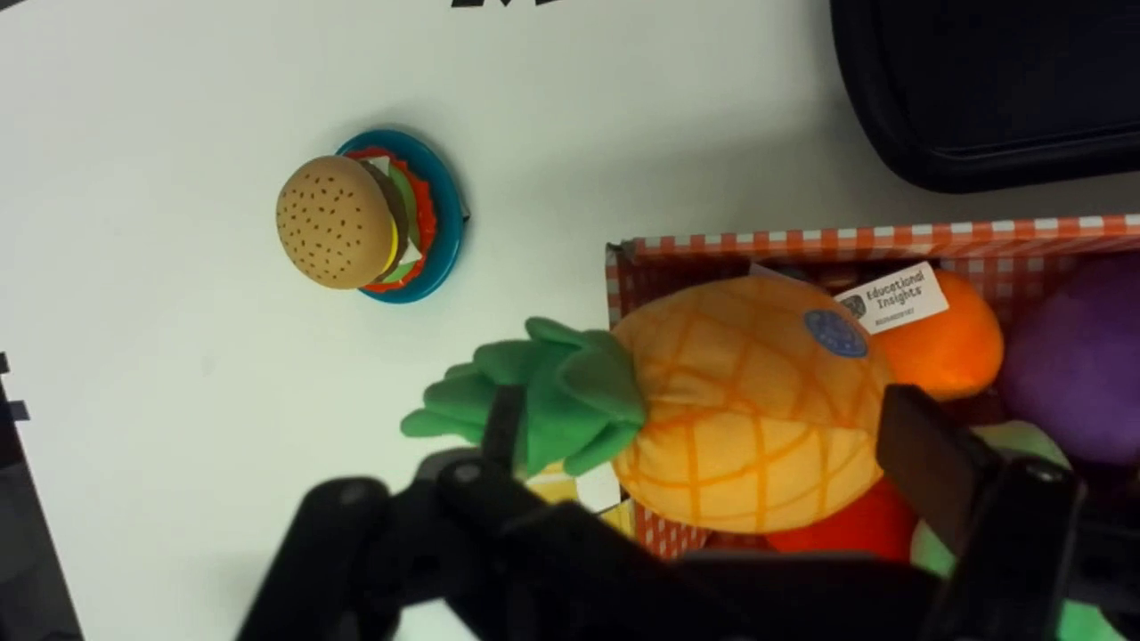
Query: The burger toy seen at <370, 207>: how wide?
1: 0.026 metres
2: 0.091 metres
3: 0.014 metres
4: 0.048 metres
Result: 2
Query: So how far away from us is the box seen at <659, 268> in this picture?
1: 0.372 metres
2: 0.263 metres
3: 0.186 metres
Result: 2
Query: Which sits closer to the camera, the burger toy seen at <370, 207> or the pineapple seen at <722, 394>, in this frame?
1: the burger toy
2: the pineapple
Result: 2
